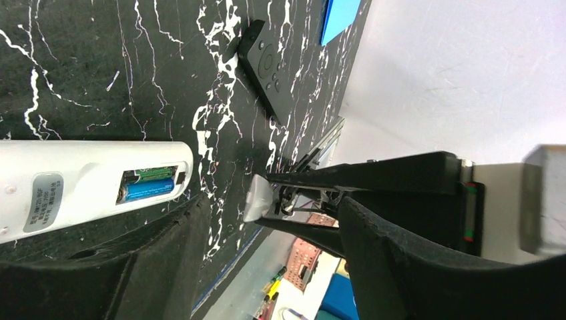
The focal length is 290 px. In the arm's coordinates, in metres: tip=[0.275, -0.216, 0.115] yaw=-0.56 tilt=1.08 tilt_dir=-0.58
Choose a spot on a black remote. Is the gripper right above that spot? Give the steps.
Black remote: pixel (258, 56)
Where the gripper would land: (132, 132)
Error right in the image ≈ 0.127 m
Error up in the image ≈ -0.011 m (measured parallel to the ground, though from here the point appears above the landing spot)
Image right, in the arm's axes = (cos(yaw), sin(yaw)) = (cos(-0.56), sin(-0.56)) = (0.847, -0.531)
Image up, in the arm's axes = (-sin(yaw), cos(yaw)) = (0.531, 0.847)
Move = error right * image right + error up * image up = 0.127 * (0.847, -0.531) + (-0.011) * (0.531, 0.847) = (0.102, -0.077) m
Target = tip + move = (0.275, -0.216) + (0.102, -0.077) = (0.377, -0.293) m
Distance to move = sqrt(0.102^2 + (-0.077)^2) = 0.128 m
Lined up (within 0.02 m)? 0.128 >= 0.02, so no
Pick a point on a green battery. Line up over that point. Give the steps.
Green battery: pixel (163, 173)
Where the gripper would land: (132, 132)
Error right in the image ≈ -0.004 m
Error up in the image ≈ -0.026 m
Image right, in the arm's axes = (cos(yaw), sin(yaw)) = (cos(-0.56), sin(-0.56)) = (0.847, -0.531)
Image up, in the arm's axes = (-sin(yaw), cos(yaw)) = (0.531, 0.847)
Move = error right * image right + error up * image up = -0.004 * (0.847, -0.531) + (-0.026) * (0.531, 0.847) = (-0.017, -0.020) m
Target = tip + move = (0.275, -0.216) + (-0.017, -0.020) = (0.258, -0.236) m
Distance to move = sqrt((-0.017)^2 + (-0.020)^2) = 0.026 m
Lined up already (within 0.02 m)? 0.026 >= 0.02, so no
